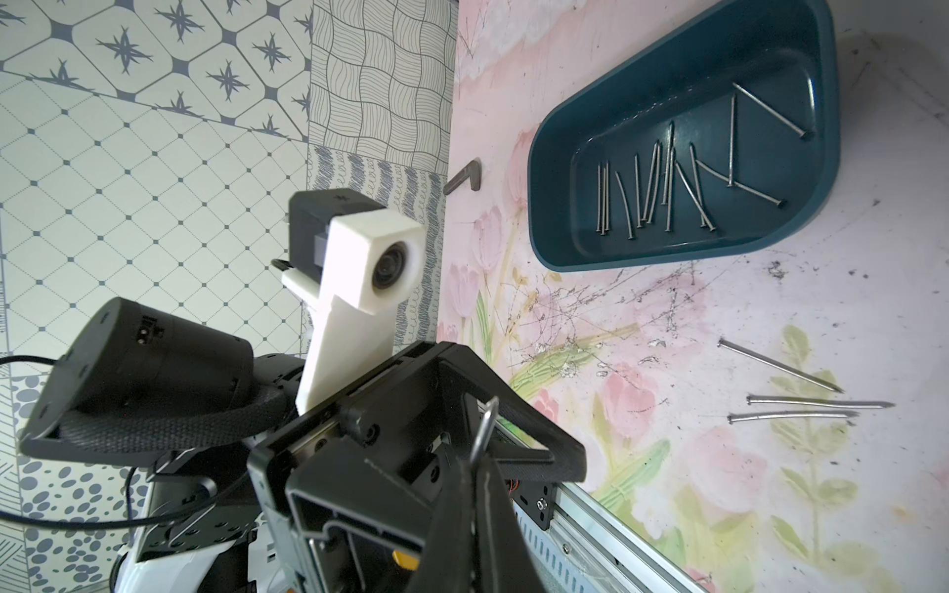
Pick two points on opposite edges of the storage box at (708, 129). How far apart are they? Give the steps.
Real size ~ 24.7 cm
Opposite edges: (531, 146), (838, 118)
Size in the image = sqrt((838 - 531)**2 + (146 - 118)**2) = 308 px
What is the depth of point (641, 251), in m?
0.338
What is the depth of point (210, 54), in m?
0.487
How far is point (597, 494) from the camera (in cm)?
38.6
